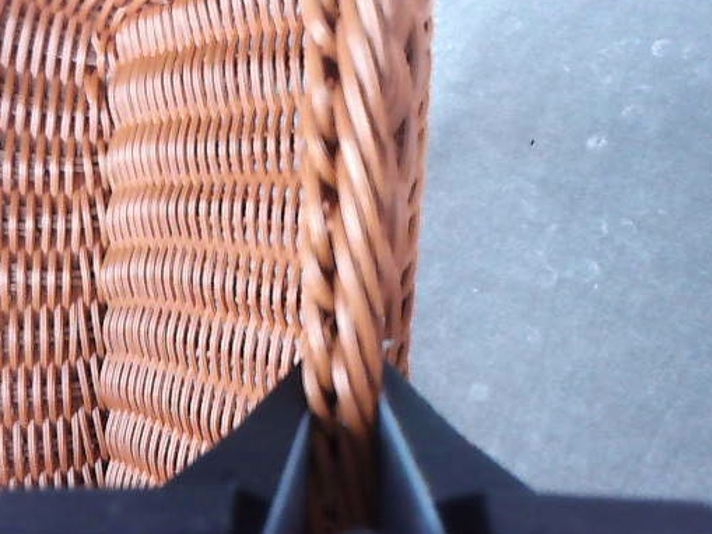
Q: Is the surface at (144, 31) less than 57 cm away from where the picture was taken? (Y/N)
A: Y
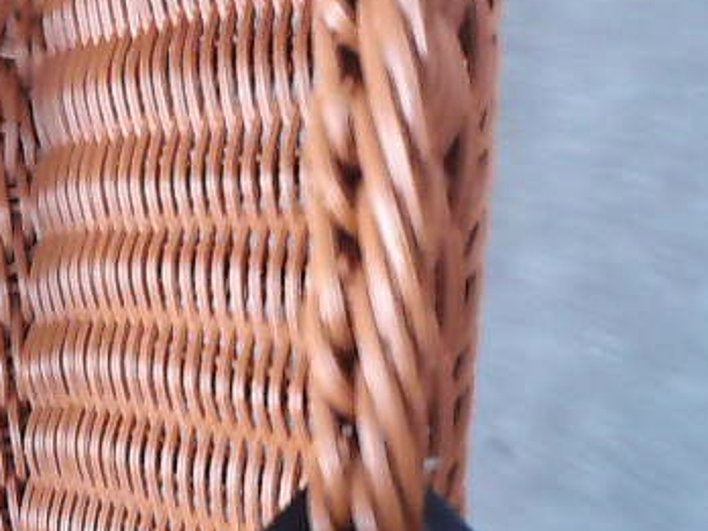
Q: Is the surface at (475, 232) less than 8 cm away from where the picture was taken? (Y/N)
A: N
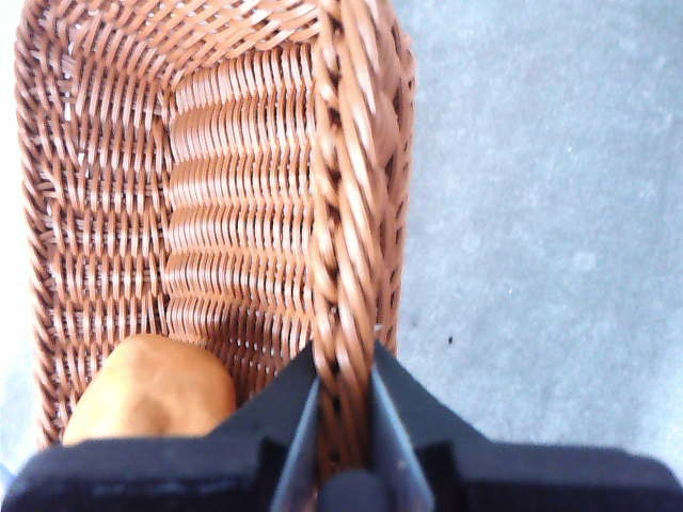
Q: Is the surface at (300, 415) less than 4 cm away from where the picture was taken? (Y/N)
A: N
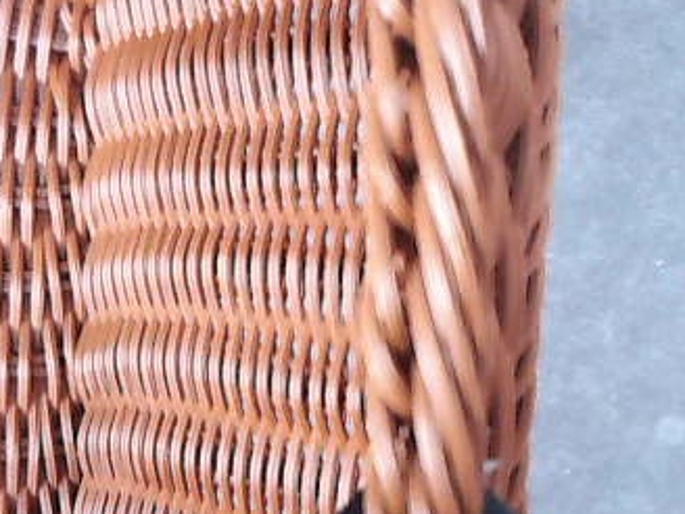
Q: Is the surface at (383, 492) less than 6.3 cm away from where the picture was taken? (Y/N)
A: N
